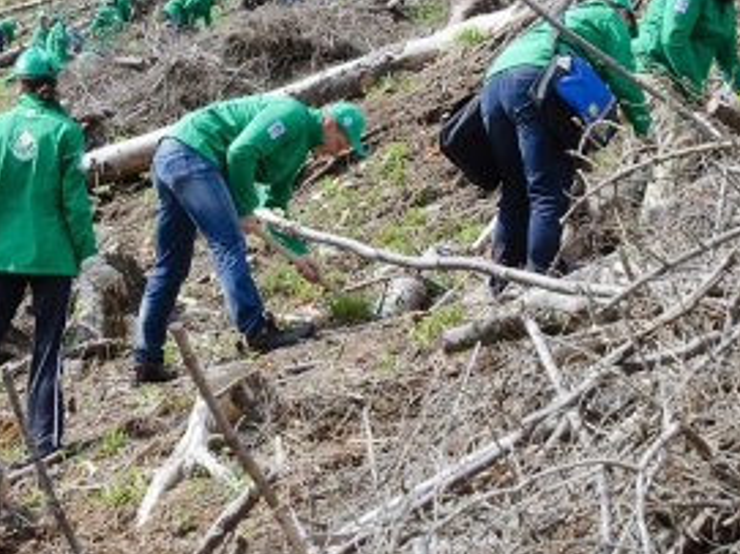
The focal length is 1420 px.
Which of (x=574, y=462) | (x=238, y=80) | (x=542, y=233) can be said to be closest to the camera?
(x=574, y=462)

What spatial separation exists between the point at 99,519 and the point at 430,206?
3.74 metres

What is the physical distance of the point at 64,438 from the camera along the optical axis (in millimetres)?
6074

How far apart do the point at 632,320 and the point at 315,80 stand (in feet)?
24.9

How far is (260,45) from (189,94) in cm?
90

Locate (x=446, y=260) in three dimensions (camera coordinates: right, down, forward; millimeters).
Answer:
(194, -47, 3776)

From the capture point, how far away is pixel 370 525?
3522 millimetres

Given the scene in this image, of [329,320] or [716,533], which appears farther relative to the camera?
[329,320]

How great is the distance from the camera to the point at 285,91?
11.3 m

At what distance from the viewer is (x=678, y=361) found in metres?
3.75

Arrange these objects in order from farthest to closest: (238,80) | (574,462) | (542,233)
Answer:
(238,80)
(542,233)
(574,462)

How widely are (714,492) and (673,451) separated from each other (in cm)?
14

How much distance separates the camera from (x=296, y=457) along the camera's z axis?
5.10m

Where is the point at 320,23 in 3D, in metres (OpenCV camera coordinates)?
(-0.43, -2.23, 12.39)

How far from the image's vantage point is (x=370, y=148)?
32.0ft

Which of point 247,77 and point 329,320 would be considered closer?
point 329,320

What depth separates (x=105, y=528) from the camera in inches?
202

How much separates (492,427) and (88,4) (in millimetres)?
21079

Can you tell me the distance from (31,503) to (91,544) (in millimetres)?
549

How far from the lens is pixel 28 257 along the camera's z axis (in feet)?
18.8

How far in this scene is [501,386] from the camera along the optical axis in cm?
397

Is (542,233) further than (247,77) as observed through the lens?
No

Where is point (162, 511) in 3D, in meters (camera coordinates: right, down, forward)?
(-0.74, 0.83, 5.10)
